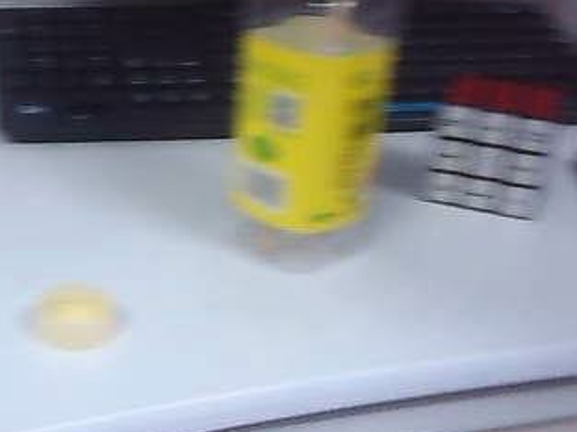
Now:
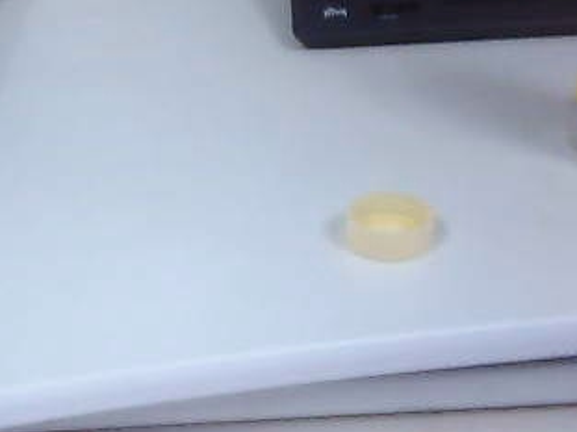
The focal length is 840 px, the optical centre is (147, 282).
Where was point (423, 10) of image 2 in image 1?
[112, 111]
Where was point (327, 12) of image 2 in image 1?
[25, 109]
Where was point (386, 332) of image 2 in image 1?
[73, 418]
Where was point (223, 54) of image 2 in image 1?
out of view
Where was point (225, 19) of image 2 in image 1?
out of view
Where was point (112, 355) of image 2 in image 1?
out of view
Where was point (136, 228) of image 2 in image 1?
out of view
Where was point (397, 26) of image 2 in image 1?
[90, 126]
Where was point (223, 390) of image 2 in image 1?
out of view
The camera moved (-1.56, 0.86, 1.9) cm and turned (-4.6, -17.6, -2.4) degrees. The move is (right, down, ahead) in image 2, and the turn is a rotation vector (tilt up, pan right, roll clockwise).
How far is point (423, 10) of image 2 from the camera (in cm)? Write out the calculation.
In image 1: (112, 111)
Lens distortion: small
Corrected for the turn = (112, 111) rotated by (4.6, 17.6, 2.4) degrees = (387, 35)
Disparity in x = 387 - 423 = -36 px
Pixels from centre = 387 - 147 = 240 px
Depth = (focal length * move right - pixels from centre * move ahead) / disparity = (840 * (-1.56) - 240 * 1.9) / (-36) = (-1310.4 - 456) / (-36) = -1766.4 / (-36) = 49.1 cm
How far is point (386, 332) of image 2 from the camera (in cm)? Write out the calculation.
In image 1: (73, 418)
Lens distortion: small
Corrected for the turn = (73, 418) rotated by (4.6, 17.6, 2.4) degrees = (329, 353)
Disparity in x = 329 - 386 = -57 px
Pixels from centre = 329 - 147 = 182 px
Depth = (focal length * move right - pixels from centre * move ahead) / disparity = (840 * (-1.56) - 182 * 1.9) / (-57) = (-1310.4 - 345.8) / (-57) = -1656.2 / (-57) = 29.1 cm
